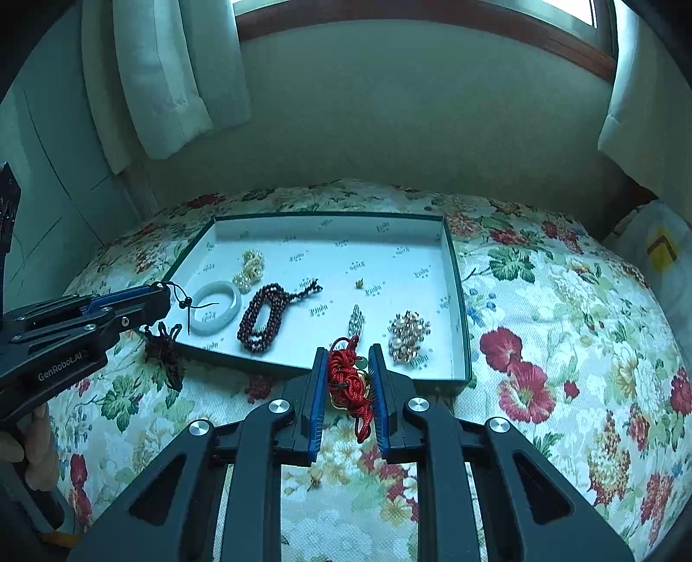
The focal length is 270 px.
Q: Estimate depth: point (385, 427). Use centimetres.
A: Approx. 7.2 centimetres.
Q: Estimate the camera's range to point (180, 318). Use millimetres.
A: Approx. 266 millimetres.
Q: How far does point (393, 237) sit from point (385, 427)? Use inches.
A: Approx. 11.2 inches.
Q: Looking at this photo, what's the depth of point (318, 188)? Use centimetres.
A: Approx. 46.4 centimetres.
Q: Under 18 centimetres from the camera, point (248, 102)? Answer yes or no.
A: No.
